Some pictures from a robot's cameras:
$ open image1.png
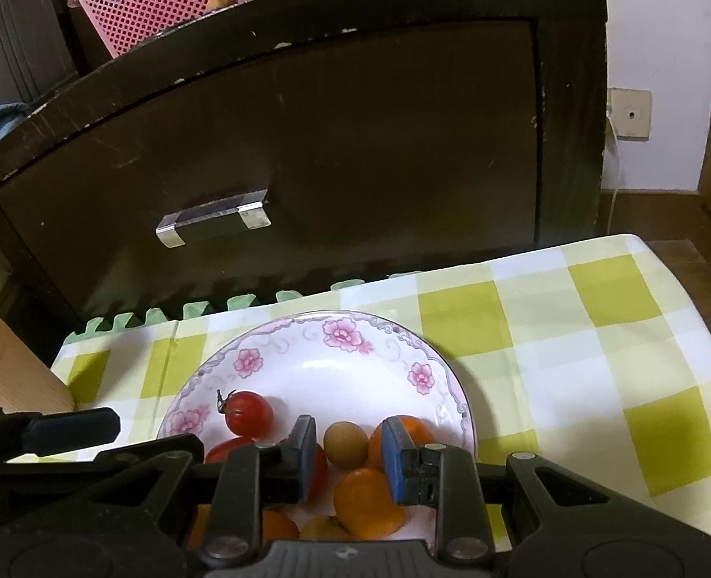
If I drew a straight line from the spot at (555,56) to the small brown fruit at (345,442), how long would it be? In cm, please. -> Roughly 24.7 cm.
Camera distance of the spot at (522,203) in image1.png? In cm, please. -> I'd estimate 26.2 cm.
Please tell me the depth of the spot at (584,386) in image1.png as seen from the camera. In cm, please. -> About 20.6 cm from the camera.
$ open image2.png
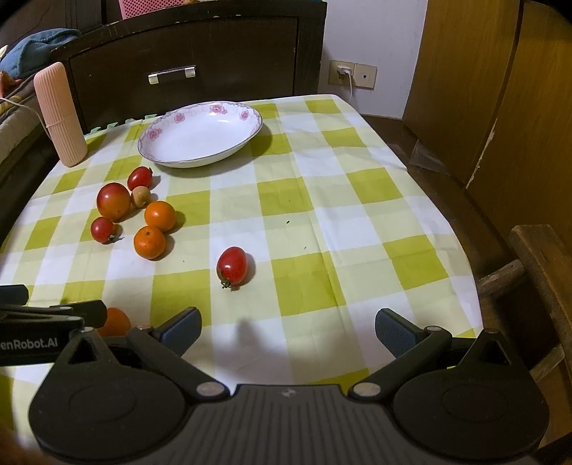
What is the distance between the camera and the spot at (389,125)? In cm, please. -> Close to 91.6 cm.
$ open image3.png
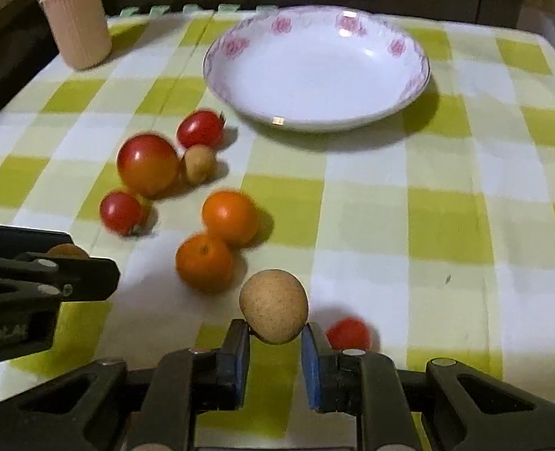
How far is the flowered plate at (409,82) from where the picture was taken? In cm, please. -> It's roughly 30.4 cm from the lens.
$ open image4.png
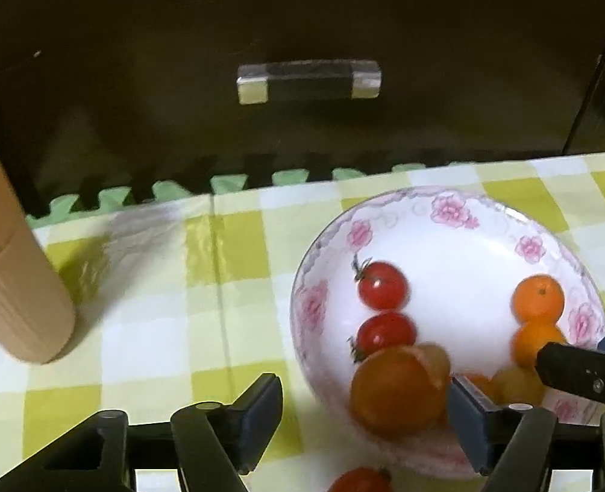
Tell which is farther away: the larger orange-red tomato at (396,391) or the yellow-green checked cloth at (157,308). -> The yellow-green checked cloth is the farther one.
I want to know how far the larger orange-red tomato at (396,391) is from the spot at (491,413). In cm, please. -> That's roughly 8.7 cm.
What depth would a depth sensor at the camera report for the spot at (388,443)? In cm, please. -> About 18.9 cm.
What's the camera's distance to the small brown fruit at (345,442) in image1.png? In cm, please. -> It's about 19.7 cm away.
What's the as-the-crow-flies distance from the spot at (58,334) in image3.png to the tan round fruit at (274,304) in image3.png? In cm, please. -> I'd say 15.4 cm.
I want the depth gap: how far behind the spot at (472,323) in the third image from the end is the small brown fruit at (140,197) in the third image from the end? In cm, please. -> My estimate is 6.9 cm.
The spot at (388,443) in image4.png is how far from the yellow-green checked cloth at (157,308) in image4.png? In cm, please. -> Estimated: 15.9 cm.
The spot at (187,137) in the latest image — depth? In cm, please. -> Estimated at 30.9 cm.
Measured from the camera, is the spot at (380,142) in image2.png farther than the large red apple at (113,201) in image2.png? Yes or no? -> Yes
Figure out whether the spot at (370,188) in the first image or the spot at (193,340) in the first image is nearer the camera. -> It looks like the spot at (370,188) in the first image is nearer.
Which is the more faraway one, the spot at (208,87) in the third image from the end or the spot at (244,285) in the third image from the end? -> I'd go with the spot at (208,87) in the third image from the end.
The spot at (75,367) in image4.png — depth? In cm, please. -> 24.1 cm or so.
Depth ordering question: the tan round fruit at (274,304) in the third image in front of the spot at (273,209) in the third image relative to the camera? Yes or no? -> Yes
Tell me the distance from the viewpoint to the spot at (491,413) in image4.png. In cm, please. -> Its depth is about 9.8 cm.
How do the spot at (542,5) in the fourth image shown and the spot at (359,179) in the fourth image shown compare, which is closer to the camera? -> Closer: the spot at (542,5) in the fourth image shown
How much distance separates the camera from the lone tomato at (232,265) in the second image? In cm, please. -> I'd say 21.4 cm.
